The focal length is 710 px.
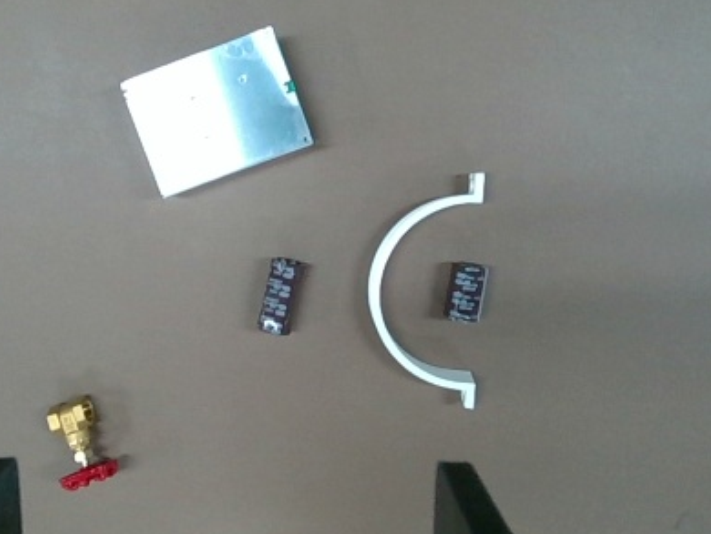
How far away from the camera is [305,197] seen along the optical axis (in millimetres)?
606

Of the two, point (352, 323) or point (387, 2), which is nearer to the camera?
point (387, 2)

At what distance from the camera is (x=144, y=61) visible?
57.6 centimetres

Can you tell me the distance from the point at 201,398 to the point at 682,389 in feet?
1.387

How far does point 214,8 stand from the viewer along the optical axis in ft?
1.884

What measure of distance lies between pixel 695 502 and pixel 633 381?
126mm

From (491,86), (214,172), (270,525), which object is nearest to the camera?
(214,172)

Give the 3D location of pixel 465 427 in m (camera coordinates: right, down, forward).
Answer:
(0.095, 0.141, 0.648)

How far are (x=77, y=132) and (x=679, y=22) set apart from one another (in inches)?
20.21

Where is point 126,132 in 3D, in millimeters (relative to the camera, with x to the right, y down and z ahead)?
(-197, -116, 584)

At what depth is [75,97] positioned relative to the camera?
576 mm

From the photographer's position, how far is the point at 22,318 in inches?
23.68

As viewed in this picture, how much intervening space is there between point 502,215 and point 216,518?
373 mm

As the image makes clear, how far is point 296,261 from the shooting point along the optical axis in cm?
59.4

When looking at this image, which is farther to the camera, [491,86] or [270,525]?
[270,525]

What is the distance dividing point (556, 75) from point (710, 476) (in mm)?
380

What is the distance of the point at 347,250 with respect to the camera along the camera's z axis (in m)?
0.616

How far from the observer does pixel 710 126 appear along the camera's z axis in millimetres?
623

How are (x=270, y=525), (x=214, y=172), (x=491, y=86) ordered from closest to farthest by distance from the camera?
(x=214, y=172), (x=491, y=86), (x=270, y=525)

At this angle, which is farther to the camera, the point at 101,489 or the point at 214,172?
the point at 101,489

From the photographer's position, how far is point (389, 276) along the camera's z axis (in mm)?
622

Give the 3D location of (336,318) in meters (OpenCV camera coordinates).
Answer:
(-0.018, 0.044, 0.624)

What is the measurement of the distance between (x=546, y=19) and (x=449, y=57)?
0.085 metres
